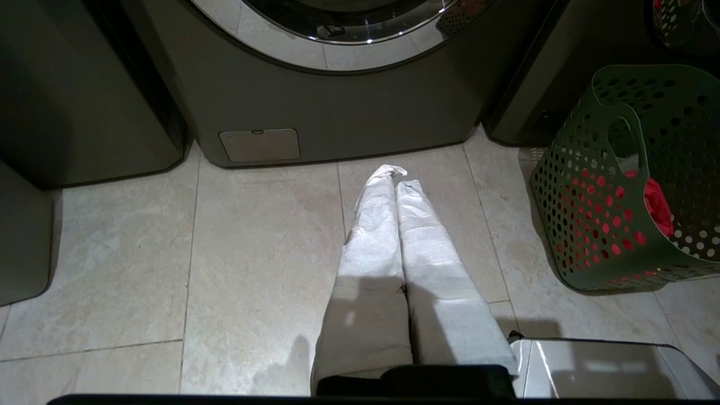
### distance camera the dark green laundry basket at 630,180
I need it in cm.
Depth: 57.0 cm.

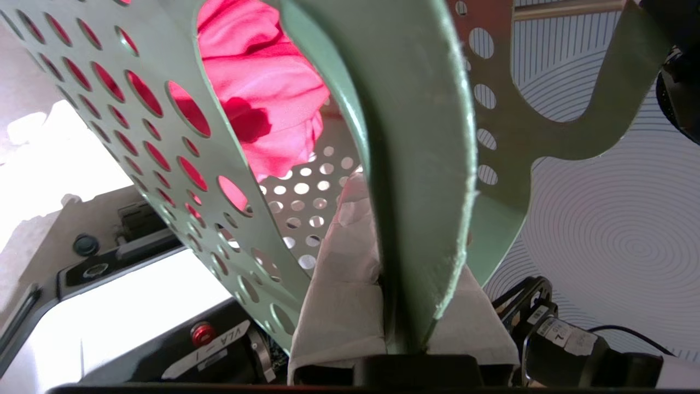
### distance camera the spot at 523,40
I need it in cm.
Depth: 66.8 cm.

